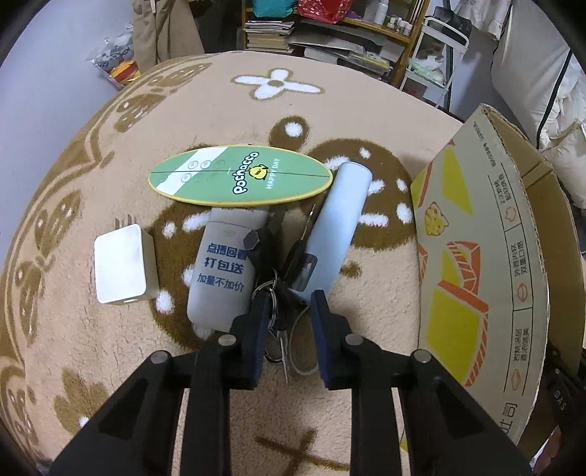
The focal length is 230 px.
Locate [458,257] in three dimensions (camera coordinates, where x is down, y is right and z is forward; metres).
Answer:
(0.012, 0.109, 0.116)

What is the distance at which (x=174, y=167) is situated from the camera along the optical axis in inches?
6.33

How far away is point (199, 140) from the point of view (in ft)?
0.613

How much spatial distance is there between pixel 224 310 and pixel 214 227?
54 millimetres

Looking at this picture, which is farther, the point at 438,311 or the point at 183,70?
the point at 183,70

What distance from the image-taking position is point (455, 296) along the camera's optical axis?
0.113 meters

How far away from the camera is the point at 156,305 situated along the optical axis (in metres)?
0.136

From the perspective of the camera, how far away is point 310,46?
685 millimetres

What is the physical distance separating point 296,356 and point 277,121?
0.676 ft

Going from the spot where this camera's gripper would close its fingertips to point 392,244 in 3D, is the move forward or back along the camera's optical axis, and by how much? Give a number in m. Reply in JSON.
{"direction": "forward", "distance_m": 0.039}

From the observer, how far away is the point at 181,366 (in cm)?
6.5

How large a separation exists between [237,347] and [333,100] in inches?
10.61

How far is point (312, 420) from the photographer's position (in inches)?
4.62

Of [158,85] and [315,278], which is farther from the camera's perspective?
[158,85]

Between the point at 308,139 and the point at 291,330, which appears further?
the point at 308,139

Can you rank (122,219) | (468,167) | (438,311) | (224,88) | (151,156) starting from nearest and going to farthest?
(468,167) → (438,311) → (122,219) → (151,156) → (224,88)

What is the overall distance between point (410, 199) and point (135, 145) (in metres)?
0.284

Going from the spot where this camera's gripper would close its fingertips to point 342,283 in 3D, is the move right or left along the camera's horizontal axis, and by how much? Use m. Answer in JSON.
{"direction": "right", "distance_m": 0.038}

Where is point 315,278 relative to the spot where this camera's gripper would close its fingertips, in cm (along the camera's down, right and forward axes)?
(-1.1, 1.6, 0.4)

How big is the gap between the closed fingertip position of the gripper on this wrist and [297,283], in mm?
10

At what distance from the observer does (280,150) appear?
15.4 cm

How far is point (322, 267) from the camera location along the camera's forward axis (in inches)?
5.41

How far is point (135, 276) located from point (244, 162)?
0.356 ft

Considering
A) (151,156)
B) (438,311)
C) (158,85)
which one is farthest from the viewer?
(158,85)

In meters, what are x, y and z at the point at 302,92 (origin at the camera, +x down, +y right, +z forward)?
(-0.178, 0.016, 0.233)

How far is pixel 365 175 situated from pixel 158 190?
0.528 ft

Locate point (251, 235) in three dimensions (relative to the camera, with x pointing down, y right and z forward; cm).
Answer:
(-0.2, -2.3, 13.7)
